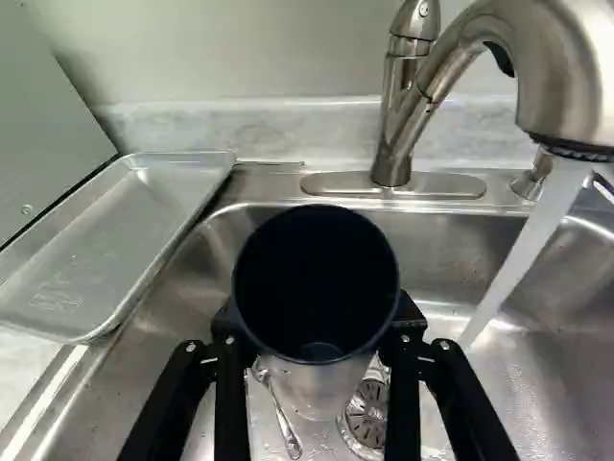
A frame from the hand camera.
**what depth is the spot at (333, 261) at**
About 5.9 in.

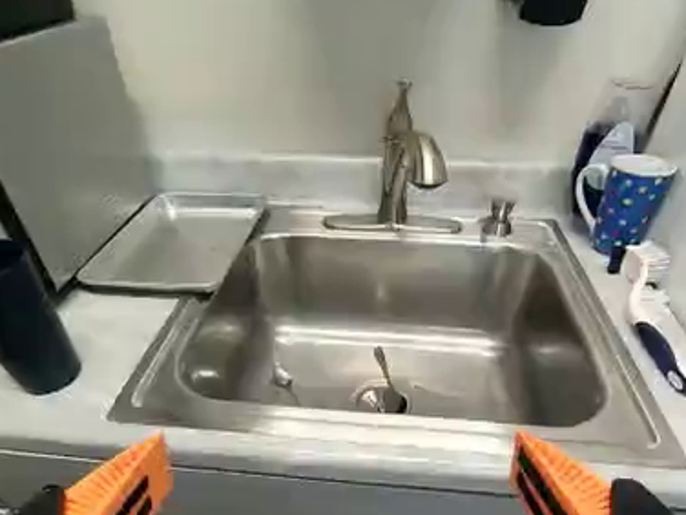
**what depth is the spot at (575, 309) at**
About 23.2 in.

